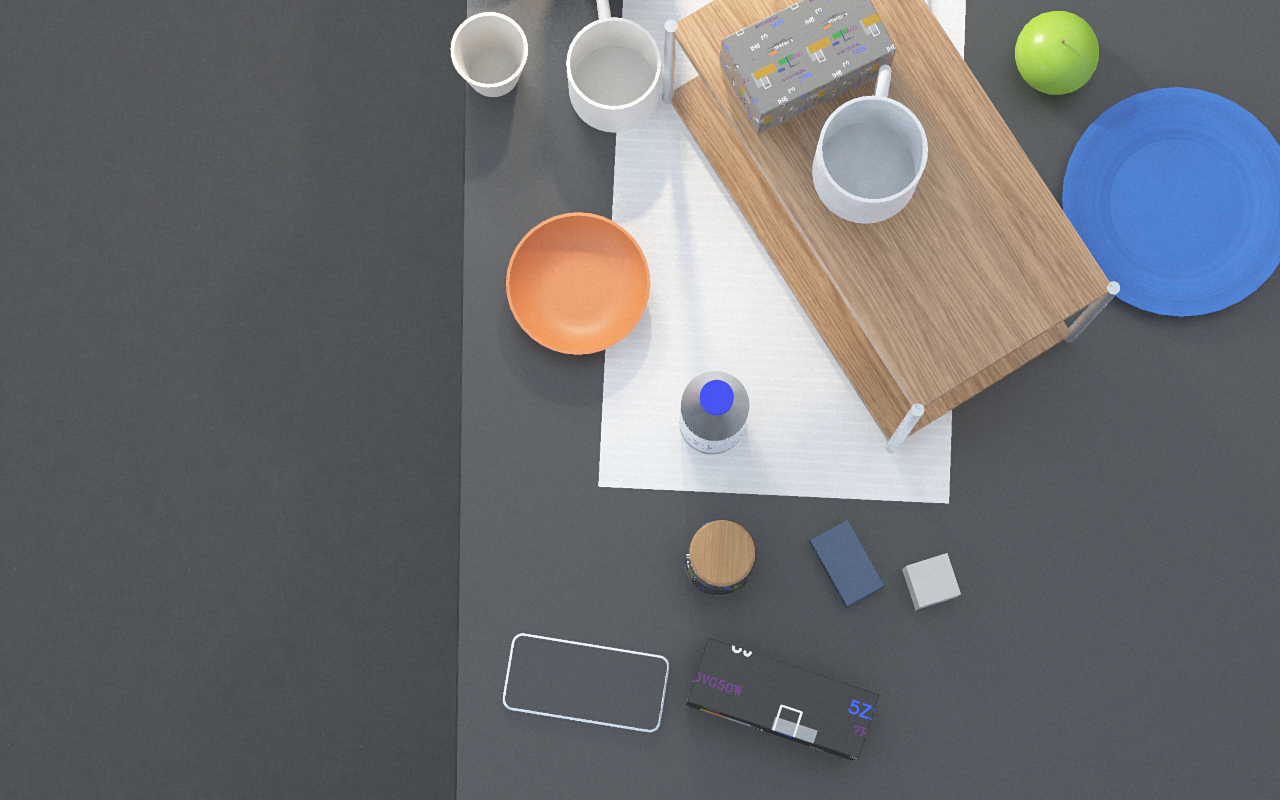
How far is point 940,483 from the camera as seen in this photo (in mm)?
2676

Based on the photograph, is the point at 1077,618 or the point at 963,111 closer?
the point at 963,111

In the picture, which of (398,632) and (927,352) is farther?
(398,632)

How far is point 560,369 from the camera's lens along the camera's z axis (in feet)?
8.829

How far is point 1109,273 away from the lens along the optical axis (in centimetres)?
268.9

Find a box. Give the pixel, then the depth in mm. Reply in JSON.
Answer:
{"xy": [782, 699], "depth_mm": 2559}

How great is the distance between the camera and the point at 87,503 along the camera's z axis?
10.950 ft

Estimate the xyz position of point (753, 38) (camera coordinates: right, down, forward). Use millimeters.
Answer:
(95, -302, 2400)

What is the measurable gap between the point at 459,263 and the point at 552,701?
2.850 ft

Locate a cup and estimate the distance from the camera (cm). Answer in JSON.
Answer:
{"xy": [489, 53], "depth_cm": 273.0}

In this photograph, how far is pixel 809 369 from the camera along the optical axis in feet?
8.828

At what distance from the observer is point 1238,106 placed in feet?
8.887

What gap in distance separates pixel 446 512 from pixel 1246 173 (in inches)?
42.11

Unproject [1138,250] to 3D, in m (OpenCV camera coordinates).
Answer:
(0.469, -0.141, 2.704)

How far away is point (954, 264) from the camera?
2447 mm

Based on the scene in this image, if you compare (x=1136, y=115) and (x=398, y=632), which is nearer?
(x=1136, y=115)

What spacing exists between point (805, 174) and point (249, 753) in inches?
46.72

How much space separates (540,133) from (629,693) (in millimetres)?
535

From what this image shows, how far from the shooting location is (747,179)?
2.699m
